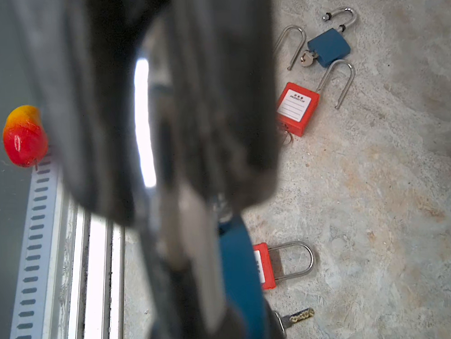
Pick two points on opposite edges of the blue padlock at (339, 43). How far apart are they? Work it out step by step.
True size ≈ 3.9 cm
Opposite edges: (321, 33), (350, 50)
Size in the image = √((350 - 321)² + (50 - 33)²) = 34 px
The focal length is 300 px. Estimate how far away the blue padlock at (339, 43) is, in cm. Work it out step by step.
Distance = focal length · true size / size in the image = 300 · 3.9 / 34 = 34.4 cm
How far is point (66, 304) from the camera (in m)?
0.335
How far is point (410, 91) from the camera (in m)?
0.335
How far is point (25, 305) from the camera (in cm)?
34.4
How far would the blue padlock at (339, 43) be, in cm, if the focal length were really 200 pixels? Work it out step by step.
Distance = focal length · true size / size in the image = 200 · 3.9 / 34 = 22.9 cm
